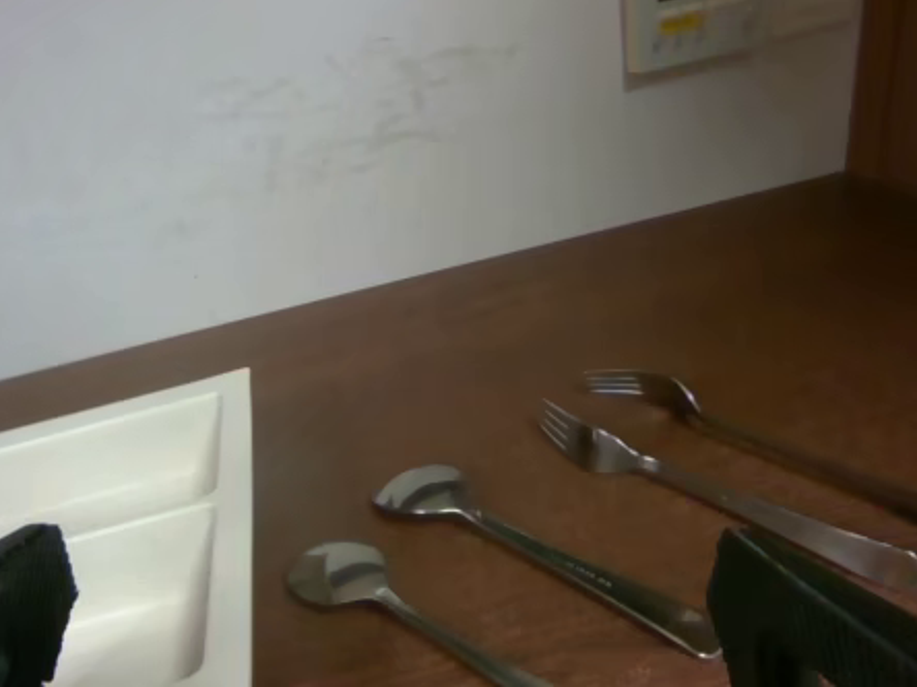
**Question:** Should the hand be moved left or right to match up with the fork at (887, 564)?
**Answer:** To reach the fork at (887, 564), the hand has to go right.

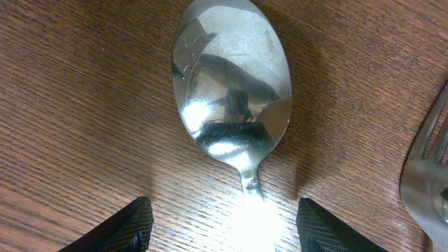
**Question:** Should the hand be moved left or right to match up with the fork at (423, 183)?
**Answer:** To reach the fork at (423, 183), the hand has to go right.

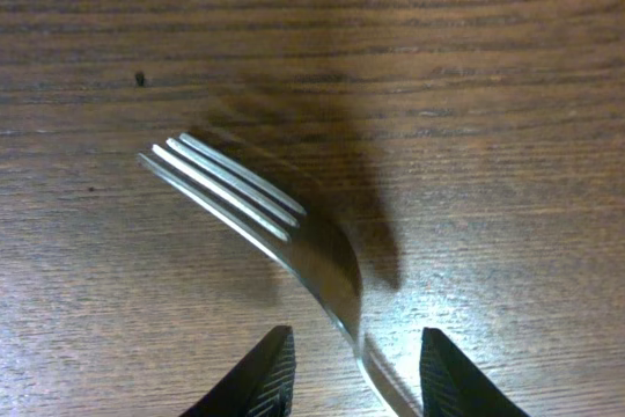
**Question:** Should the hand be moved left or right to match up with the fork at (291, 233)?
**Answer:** To reach the fork at (291, 233), the hand has to go left.

